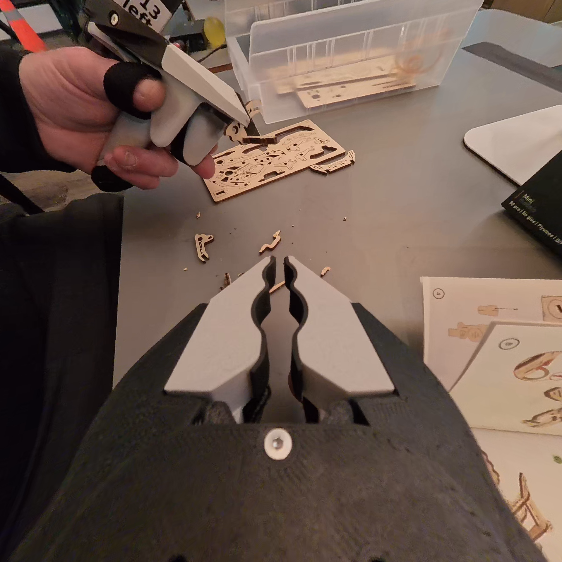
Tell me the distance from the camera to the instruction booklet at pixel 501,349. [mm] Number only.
94
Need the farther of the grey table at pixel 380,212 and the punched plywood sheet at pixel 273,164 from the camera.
punched plywood sheet
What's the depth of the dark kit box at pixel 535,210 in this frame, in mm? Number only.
191
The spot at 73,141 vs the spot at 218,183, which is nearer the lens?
spot at 73,141
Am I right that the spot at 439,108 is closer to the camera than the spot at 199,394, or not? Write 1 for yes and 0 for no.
0
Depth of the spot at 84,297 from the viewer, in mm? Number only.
211
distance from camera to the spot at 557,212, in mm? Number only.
179
